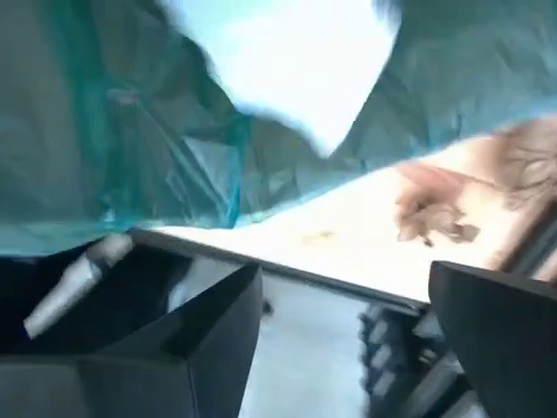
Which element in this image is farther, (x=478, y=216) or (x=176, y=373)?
(x=478, y=216)

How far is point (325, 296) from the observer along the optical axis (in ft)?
1.26

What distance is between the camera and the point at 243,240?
1.181 feet

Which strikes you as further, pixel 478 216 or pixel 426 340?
pixel 426 340

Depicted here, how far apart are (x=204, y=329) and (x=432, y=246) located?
30.1 cm

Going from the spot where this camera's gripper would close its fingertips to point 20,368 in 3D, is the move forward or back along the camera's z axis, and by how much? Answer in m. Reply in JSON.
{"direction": "back", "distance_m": 0.069}

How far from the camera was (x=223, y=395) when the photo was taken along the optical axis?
78 millimetres

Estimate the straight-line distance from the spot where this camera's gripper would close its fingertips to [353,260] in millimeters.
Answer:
253

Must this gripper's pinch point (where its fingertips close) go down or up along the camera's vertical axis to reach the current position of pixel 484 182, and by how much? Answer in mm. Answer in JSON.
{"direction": "up", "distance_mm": 41}

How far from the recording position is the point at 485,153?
279 millimetres

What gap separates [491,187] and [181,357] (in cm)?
30.3

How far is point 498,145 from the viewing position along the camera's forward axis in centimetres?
27.5

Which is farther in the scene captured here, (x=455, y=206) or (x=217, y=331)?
(x=455, y=206)

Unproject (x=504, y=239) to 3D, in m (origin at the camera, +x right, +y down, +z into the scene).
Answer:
(0.201, 0.027, 0.317)

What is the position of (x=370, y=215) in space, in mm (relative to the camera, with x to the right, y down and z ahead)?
(81, 6, 324)

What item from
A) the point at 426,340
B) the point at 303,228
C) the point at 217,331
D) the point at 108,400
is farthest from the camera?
the point at 426,340

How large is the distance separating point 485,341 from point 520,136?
25.5 centimetres

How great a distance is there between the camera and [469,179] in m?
0.29

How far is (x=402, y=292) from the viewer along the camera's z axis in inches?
14.41

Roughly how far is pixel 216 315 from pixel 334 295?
32.0 cm

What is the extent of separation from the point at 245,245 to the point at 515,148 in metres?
0.24

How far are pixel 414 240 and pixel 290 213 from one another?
11.5 cm

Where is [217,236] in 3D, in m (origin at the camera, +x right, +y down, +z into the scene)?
(-0.057, 0.026, 0.360)

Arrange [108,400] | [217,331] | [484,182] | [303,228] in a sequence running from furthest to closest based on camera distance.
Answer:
[303,228] → [484,182] → [217,331] → [108,400]

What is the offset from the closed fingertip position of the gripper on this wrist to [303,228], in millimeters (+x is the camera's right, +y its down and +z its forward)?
(4, -2, 234)

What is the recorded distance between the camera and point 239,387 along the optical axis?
0.287ft

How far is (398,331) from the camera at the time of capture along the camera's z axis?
47.9cm
